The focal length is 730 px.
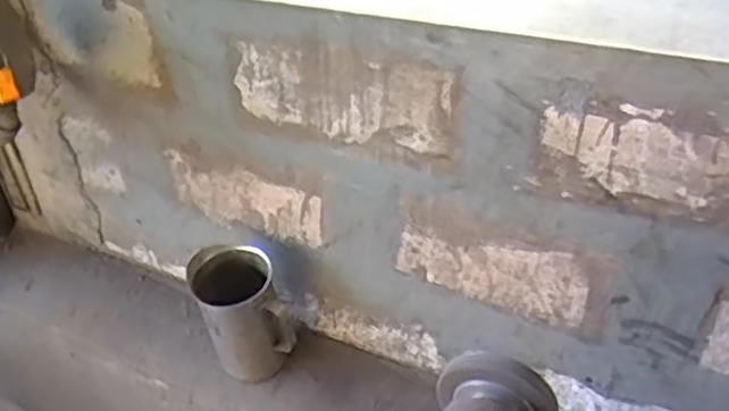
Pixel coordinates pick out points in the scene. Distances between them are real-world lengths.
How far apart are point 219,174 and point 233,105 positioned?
0.14 meters

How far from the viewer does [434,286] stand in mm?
1068

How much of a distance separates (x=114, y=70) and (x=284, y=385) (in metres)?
0.57

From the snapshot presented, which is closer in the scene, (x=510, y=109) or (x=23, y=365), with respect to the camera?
(x=510, y=109)

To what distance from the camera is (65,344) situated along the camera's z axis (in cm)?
134.4

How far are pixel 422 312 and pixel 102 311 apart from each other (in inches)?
24.56

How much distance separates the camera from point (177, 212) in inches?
49.61

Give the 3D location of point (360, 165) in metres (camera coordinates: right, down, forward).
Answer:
(-0.005, -0.056, 1.007)

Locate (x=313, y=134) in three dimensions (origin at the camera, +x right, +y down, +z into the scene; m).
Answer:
(-0.070, -0.099, 1.012)

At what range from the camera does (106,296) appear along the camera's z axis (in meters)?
1.37

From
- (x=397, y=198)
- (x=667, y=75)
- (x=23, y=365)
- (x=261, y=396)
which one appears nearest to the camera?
(x=667, y=75)

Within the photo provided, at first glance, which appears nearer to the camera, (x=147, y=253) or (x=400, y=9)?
(x=400, y=9)

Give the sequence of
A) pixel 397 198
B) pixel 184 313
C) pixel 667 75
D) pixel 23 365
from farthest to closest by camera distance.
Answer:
pixel 23 365 → pixel 184 313 → pixel 397 198 → pixel 667 75

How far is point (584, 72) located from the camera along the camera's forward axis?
78.0cm

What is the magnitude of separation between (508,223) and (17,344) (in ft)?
3.38

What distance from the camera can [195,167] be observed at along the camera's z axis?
1178 millimetres

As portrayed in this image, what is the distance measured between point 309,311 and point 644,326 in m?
0.54

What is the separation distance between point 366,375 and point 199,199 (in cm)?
40.0

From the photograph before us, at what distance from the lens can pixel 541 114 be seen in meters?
0.84

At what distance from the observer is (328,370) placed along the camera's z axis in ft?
3.95

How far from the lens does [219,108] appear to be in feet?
3.53

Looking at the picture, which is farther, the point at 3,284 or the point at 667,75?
the point at 3,284

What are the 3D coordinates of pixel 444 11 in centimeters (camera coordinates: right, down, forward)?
(8.4, -20.4, 76.7)
